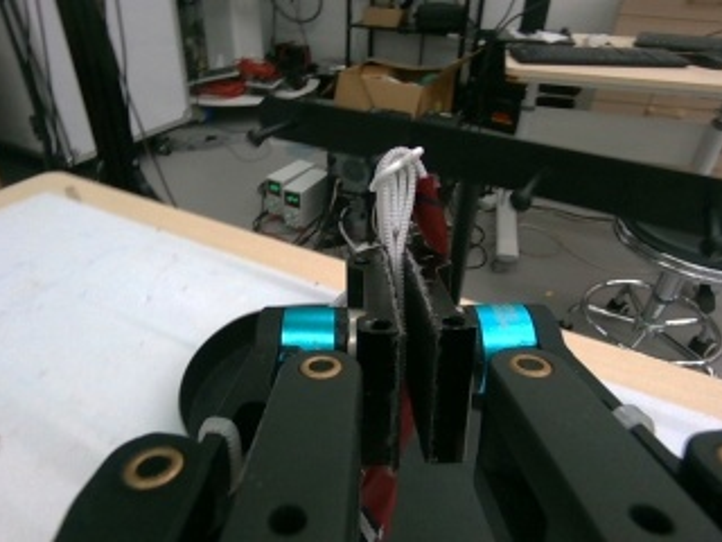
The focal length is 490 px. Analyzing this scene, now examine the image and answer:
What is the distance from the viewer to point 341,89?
2660mm

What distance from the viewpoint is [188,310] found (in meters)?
0.41

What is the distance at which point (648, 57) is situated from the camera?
127.0 cm

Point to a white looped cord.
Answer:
(398, 172)

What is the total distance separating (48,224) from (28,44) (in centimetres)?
78.4

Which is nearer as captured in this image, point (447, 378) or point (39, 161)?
point (447, 378)

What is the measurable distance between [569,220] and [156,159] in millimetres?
1859

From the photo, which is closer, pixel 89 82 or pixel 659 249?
pixel 659 249

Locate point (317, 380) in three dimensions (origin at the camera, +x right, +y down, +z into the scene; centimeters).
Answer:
(-0.6, 1.5, 6.6)

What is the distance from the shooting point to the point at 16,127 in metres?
1.96

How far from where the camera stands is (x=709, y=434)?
0.190 ft

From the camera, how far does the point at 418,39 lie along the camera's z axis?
2959 mm

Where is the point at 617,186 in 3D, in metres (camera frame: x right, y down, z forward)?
(0.106, -0.035, 0.208)

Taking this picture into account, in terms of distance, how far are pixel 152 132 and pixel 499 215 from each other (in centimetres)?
161.4

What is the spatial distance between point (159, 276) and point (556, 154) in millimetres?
367

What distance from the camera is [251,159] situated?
2.33m

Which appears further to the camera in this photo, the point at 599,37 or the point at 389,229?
the point at 599,37

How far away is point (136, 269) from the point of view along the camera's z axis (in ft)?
1.51
